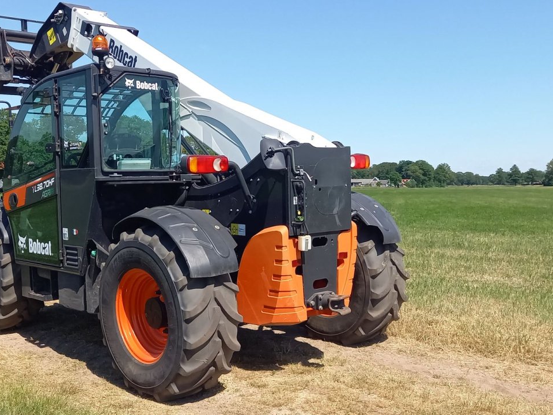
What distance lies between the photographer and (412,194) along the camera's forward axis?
67.3 meters

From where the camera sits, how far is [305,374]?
558 cm

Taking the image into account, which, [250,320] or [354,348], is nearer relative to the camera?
[250,320]

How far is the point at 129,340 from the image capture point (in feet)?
17.7

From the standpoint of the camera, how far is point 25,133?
6.66 metres

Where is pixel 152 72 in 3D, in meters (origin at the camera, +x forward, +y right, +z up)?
(6.01, -1.16, 1.26)

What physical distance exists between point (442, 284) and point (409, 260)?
2.92m

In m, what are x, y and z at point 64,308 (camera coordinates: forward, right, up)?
(8.35, -2.78, -1.32)

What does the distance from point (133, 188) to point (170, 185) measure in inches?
13.8

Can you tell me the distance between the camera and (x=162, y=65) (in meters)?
6.49

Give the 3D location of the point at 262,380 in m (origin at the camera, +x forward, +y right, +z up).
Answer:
(5.43, -0.12, -1.45)

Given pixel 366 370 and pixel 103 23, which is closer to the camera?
pixel 366 370

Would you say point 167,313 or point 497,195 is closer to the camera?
point 167,313

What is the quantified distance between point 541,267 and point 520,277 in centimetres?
135

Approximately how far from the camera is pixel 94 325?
7.32 meters

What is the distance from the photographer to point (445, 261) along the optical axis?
12537 mm

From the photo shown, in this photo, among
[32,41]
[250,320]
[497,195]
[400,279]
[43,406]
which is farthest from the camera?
[497,195]

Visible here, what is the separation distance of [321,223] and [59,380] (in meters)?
2.60

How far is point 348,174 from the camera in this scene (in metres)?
5.40

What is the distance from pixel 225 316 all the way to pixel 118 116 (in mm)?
2169

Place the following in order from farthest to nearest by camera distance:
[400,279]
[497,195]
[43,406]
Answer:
[497,195] > [400,279] > [43,406]

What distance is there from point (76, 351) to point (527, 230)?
1793 cm

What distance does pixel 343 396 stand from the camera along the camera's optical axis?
5.00m
